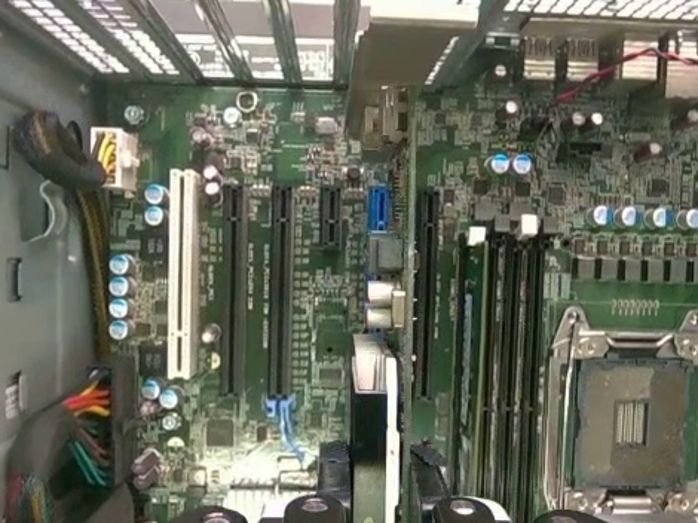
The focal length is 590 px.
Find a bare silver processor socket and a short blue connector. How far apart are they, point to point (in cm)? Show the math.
Bare silver processor socket: at (633, 419), depth ~ 26.0 cm
Short blue connector: at (376, 207), depth ~ 24.9 cm
Offset in the image plane ~ 14.8 cm
Depth offset = 26.0 - 24.9 = 1.1 cm
Straight-line distance = sqrt(offset in the image plane**2 + depth offset**2) = sqrt(14.8**2 + 1.1**2) = 14.8 cm
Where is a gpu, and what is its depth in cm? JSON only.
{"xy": [373, 464], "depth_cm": 13.2}
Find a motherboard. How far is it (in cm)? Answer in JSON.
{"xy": [324, 138], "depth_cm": 25.2}
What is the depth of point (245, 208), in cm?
24.9
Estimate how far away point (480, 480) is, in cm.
25.7
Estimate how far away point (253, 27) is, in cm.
18.8
